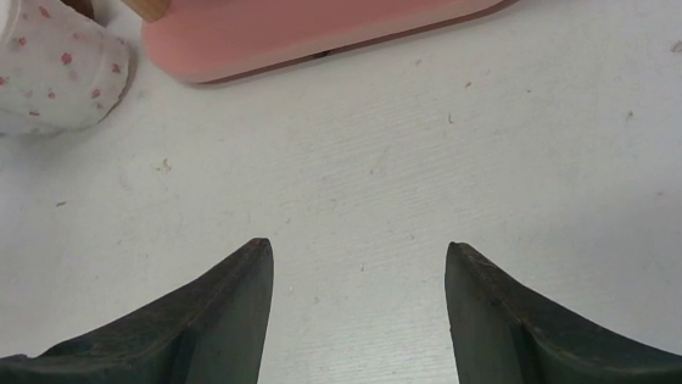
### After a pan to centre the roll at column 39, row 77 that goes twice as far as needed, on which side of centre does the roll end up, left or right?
right

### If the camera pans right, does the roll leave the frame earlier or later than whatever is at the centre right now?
earlier

